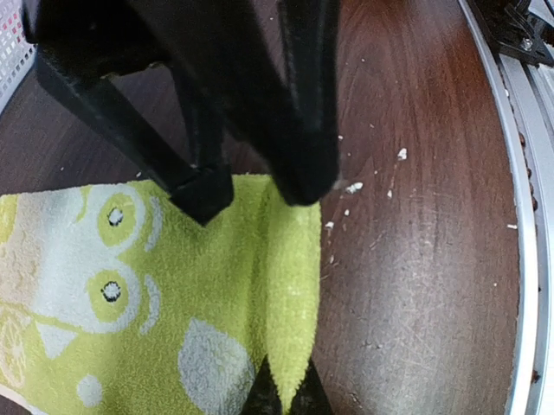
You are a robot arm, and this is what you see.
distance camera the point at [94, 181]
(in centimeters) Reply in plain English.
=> Approximately 14.8 cm.
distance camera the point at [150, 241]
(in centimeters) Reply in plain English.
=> Approximately 12.1 cm.
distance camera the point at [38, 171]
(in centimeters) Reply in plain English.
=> Approximately 16.0 cm.
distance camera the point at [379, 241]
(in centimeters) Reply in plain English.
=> Approximately 12.0 cm.
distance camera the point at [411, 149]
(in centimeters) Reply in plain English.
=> Approximately 13.7 cm.
